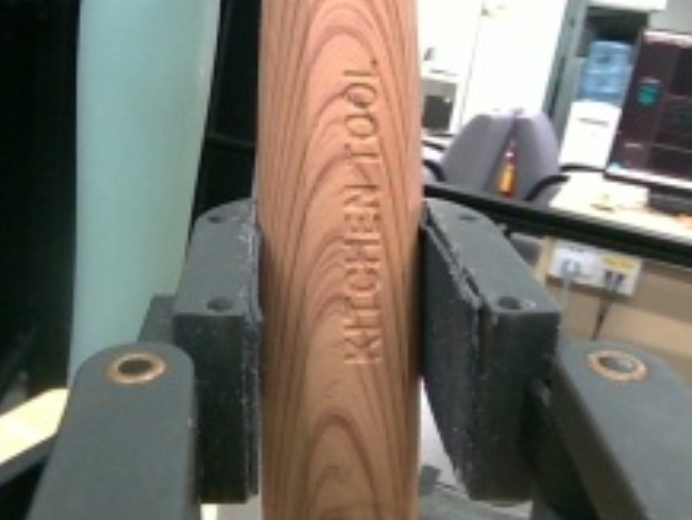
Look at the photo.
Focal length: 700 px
the spot at pixel (613, 27) to the spot at pixel (613, 409) depth separation:
433.5 cm
camera-nearest of the teal handle at (141, 97) and the spot at pixel (279, 250):
the spot at pixel (279, 250)
depth to the spot at pixel (569, 7):
446.1 cm
Euclidean the teal handle at (141, 97)–the spot at pixel (237, 266):
5.6 cm
the spot at pixel (119, 186)/the spot at pixel (237, 266) closer to camera:
the spot at pixel (237, 266)
est. distance the spot at pixel (613, 27) to the spot at pixel (279, 250):
484.9 cm
the spot at pixel (243, 237) observed depth:
9.3 cm
